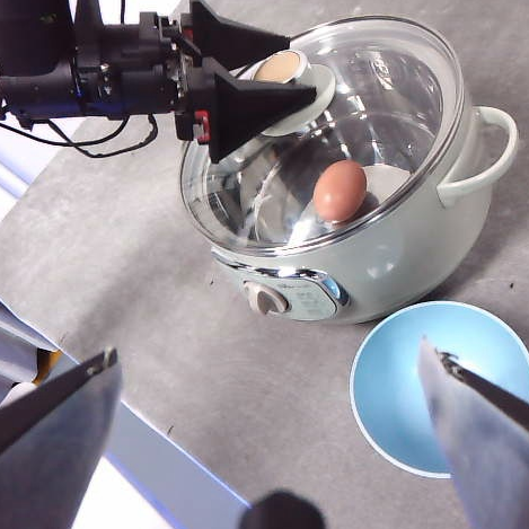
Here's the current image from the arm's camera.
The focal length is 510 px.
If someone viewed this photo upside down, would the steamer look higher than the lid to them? Yes
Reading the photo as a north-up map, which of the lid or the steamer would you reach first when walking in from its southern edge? The steamer
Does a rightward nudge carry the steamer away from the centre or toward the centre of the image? Away from the centre
